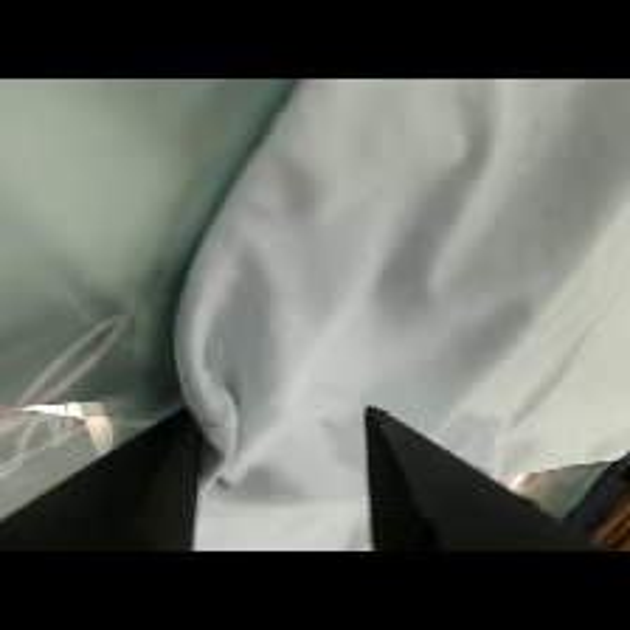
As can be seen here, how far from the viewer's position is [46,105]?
106 millimetres

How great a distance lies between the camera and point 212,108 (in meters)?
0.124

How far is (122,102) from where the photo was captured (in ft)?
0.371

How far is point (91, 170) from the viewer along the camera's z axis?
0.384 feet

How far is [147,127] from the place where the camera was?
0.389 feet

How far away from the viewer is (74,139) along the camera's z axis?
11.2 centimetres

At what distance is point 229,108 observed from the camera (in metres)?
0.126

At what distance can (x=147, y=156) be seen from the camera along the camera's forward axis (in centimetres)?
12.2

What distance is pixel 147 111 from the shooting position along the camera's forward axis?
0.117 metres
